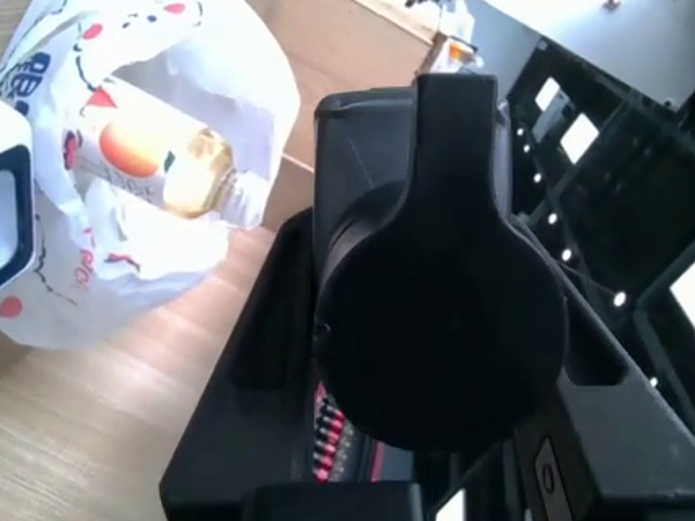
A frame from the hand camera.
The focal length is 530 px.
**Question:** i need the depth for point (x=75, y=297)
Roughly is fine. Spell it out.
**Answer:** thirty-nine centimetres

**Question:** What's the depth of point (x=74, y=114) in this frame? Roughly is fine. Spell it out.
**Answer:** thirty-one centimetres

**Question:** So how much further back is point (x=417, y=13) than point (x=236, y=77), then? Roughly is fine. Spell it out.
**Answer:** thirty-two centimetres

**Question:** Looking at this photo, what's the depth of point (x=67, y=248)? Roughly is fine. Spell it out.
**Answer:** thirty-five centimetres

